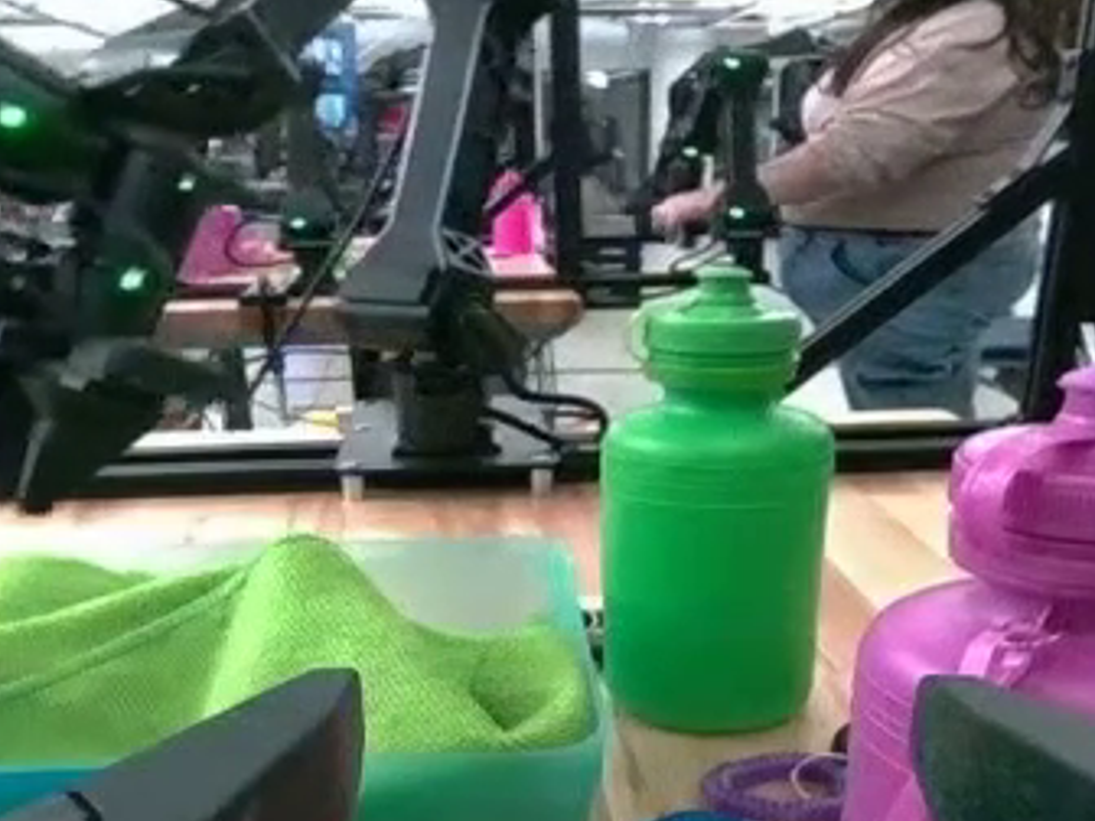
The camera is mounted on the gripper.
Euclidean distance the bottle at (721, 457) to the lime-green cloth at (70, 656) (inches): 9.8
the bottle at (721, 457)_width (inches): 3.3
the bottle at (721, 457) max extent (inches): 7.1
